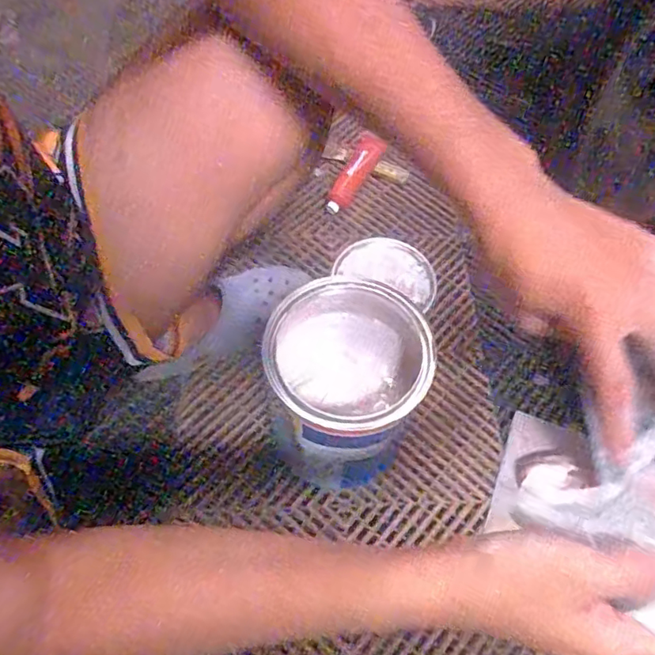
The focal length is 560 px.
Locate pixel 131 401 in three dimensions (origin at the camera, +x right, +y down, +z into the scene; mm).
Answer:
(-241, 91, 686)

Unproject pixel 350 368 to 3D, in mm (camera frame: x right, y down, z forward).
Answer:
(25, 45, 620)

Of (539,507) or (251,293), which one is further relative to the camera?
(251,293)

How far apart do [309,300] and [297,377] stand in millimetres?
88

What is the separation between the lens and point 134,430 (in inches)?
26.49

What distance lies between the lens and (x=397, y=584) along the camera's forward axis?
0.30 meters

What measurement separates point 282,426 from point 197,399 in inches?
4.43

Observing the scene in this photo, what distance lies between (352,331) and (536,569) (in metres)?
0.37

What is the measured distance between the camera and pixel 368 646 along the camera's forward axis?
0.59 meters

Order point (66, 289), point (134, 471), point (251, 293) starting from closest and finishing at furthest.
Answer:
1. point (66, 289)
2. point (134, 471)
3. point (251, 293)

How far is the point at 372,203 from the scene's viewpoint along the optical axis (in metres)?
0.89

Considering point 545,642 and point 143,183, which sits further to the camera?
point 143,183

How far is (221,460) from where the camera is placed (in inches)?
26.57

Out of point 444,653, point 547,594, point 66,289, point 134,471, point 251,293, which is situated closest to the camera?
point 547,594

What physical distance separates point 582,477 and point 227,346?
1.581 feet

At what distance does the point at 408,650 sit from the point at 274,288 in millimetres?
453

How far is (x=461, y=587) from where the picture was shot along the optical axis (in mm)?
289

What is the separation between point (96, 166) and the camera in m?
0.48

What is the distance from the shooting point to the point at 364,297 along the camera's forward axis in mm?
615

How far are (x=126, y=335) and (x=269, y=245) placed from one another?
14.14 inches

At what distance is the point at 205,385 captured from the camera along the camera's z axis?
2.320 feet

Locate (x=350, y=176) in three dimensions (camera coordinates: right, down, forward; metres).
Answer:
(0.038, -0.242, 0.896)

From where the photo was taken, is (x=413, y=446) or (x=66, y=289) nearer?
(x=66, y=289)
